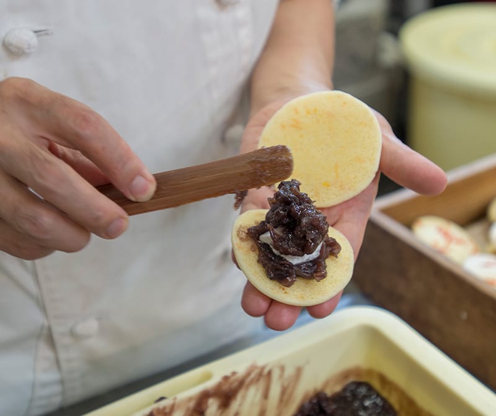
Operator: What is the longest dimension of the white cream filling at (287,257)? I need it in m. Round it. Answer in a sentence.
Robot: I'd say 0.04 m.
Operator: How wide does the dark bean paste filling at (294,236) measure? I need it in m. Round it. Answer in a sentence.
Robot: My estimate is 0.06 m.
Operator: What width must the gripper clear to close on the round pancake cake at (328,144)? I need it in m. Round it. Answer in a sentence.
Robot: That'd be about 0.08 m.
Operator: Estimate the real-world distance between the round pancake cake at (328,144) and the white cream filling at (287,257). I need it in m. Round it. Answer in a sentence.
Robot: I'd say 0.09 m.
Operator: Looking at this photo, what's the depth of the dark bean paste filling at (294,236)? I need it in m. Round it. Answer in a sentence.
Robot: I'd estimate 0.51 m.
